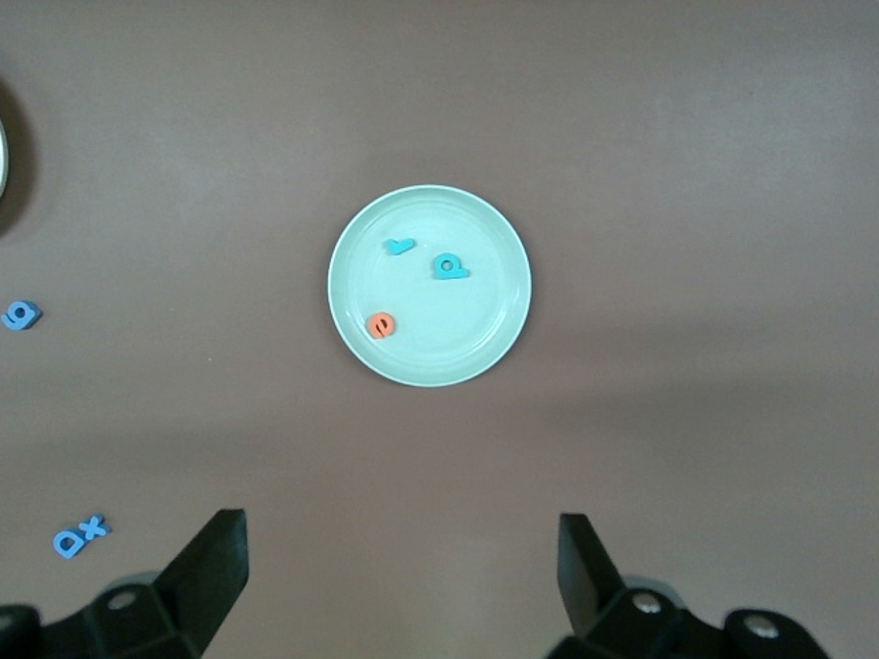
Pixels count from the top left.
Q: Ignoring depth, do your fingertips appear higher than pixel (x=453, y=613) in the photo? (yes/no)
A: yes
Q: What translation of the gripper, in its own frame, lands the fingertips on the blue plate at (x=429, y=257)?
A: right by 0.1 centimeters; up by 9.0 centimeters; forward by 38.1 centimeters
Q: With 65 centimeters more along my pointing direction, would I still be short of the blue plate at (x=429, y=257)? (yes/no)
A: no
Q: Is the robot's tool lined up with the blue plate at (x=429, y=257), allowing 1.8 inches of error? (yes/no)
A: no
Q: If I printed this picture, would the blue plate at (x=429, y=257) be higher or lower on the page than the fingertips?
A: higher
